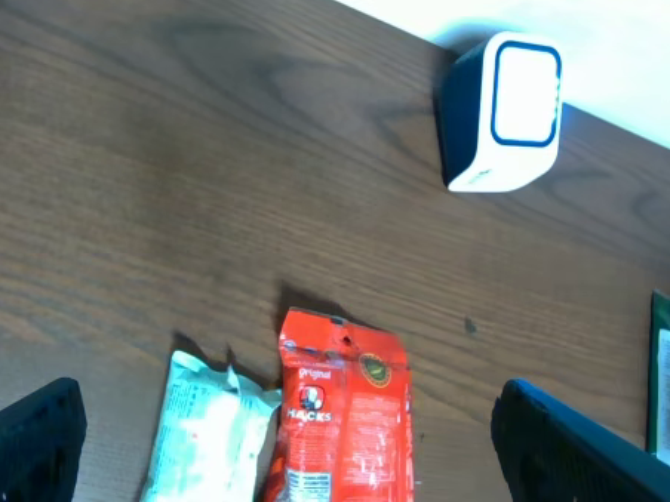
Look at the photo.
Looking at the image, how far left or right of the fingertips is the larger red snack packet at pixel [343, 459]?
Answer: Right: 4.1 cm.
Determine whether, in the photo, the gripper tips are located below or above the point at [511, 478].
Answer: Above.
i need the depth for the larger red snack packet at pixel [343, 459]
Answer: 33.3 cm.
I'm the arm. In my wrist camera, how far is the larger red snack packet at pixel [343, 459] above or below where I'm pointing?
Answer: Down: 21.4 cm.
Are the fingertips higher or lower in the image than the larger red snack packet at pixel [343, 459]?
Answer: Higher.
